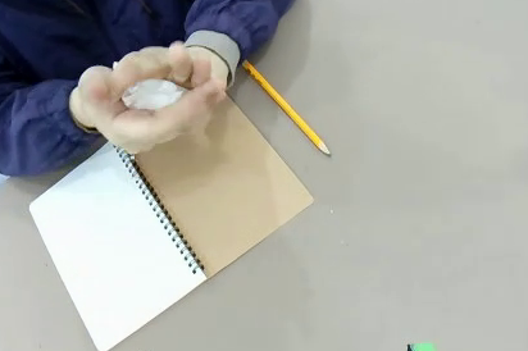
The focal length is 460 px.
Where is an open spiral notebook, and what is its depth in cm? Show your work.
Location: (133, 242)
Edges: (63, 279), (262, 137)
Apparent span = √((262 - 63)² + (279 - 137)²) = 244 px
Real span ≈ 27.8 cm
Distance = focal length · real span / apparent span = 460 · 27.8 / 244 = 52.4 cm
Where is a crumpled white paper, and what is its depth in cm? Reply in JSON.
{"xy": [154, 95], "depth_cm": 37.6}
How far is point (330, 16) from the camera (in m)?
0.535
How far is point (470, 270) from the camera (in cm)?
41.4
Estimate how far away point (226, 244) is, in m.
0.478
